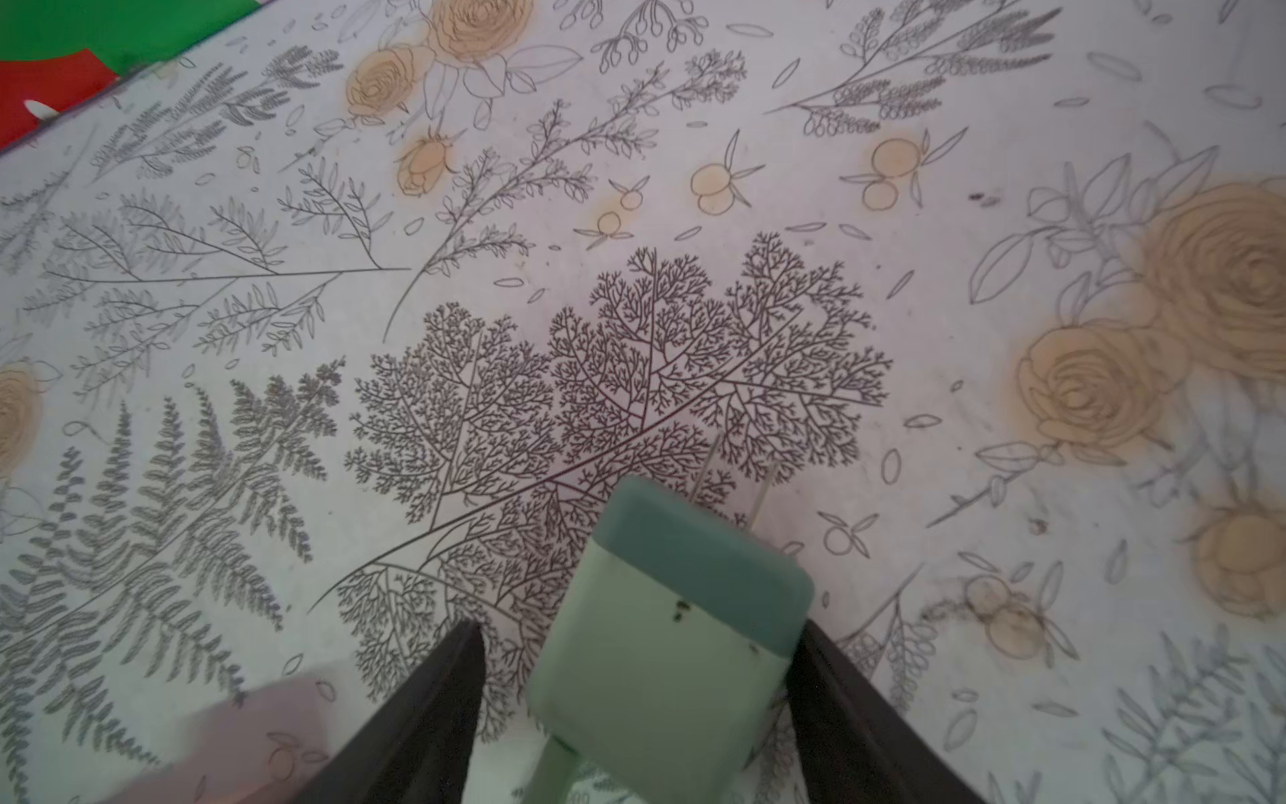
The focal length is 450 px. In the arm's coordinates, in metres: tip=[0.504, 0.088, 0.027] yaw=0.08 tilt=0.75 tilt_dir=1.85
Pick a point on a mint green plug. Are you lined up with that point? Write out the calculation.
Mint green plug: at (667, 627)
Spot straight below the gripper: (638, 651)
Offset right in the picture ~ 0.008 m
Offset up in the picture ~ 0.006 m
Picture right, in the arm's axes = (cos(yaw), sin(yaw)) = (cos(0.08), sin(0.08)) = (0.997, 0.080)
Picture up, in the arm's axes = (-sin(yaw), cos(yaw)) = (-0.080, 0.997)
Move = offset right * picture right + offset up * picture up = 0.008 * (0.997, 0.080) + 0.006 * (-0.080, 0.997) = (0.007, 0.007) m
Goal = tip + move = (0.504, 0.088) + (0.007, 0.007) = (0.511, 0.095) m
Distance to move = sqrt(0.007**2 + 0.007**2) = 0.010 m
Lined up (within 0.02 m)? 0.010 < 0.02, so yes
